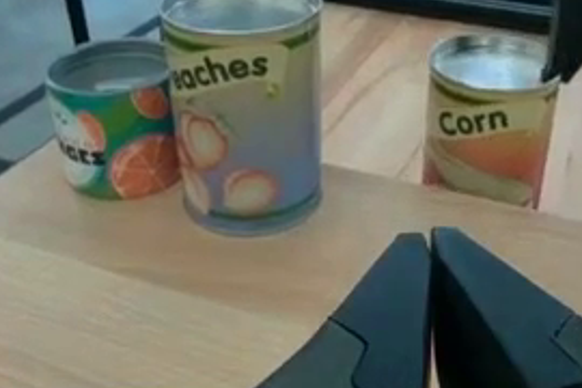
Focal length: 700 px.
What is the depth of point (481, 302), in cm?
7.9
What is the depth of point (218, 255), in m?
0.306
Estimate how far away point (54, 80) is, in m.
0.329
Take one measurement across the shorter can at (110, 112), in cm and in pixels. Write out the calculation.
Actual size: about 8.0 cm
Edge pixels: (104, 41), (118, 198)
Size in the image = sqrt((118 - 104)^2 + (198 - 41)^2) = 158 px
